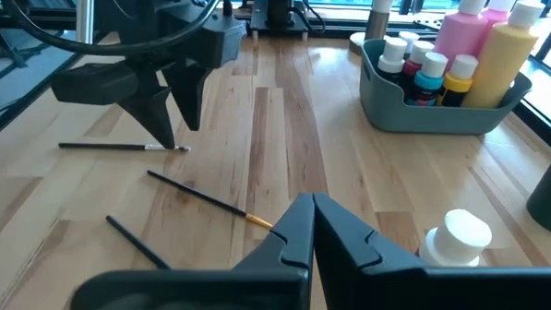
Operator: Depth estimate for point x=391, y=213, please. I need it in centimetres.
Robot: 30.4 cm
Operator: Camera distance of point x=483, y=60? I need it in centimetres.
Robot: 35.1 cm
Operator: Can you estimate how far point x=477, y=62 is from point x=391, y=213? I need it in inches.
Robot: 8.6 in
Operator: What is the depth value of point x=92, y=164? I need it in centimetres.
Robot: 34.7 cm
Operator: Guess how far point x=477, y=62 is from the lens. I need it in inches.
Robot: 13.7 in
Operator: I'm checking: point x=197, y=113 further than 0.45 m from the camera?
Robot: no
